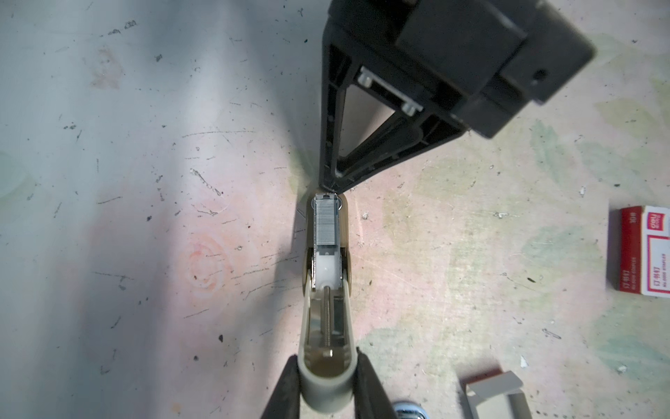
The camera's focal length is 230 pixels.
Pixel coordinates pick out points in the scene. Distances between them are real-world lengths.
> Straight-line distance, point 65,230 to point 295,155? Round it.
0.17 metres
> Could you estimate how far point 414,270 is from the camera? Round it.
0.16 metres
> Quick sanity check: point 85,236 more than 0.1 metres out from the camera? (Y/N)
Y
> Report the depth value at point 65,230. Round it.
0.17 metres
